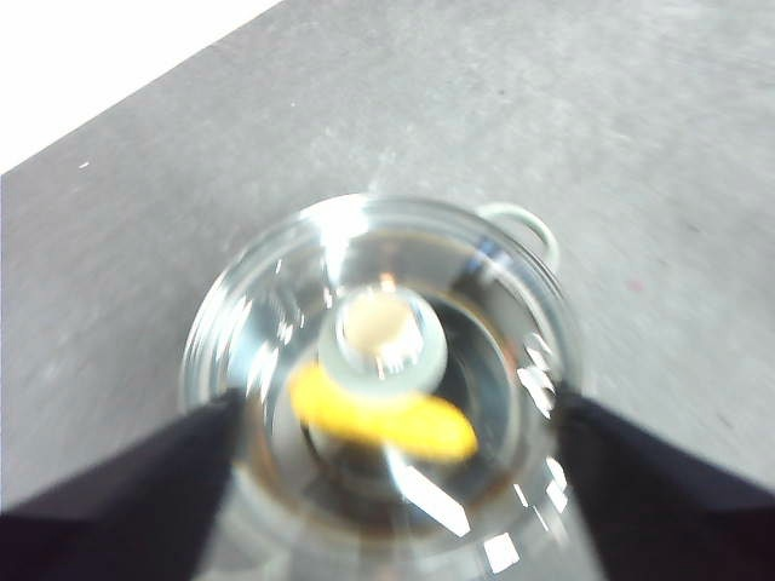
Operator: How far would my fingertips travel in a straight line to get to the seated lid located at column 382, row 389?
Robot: 17.1 cm.
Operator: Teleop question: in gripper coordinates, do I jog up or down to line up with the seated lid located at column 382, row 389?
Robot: Down.
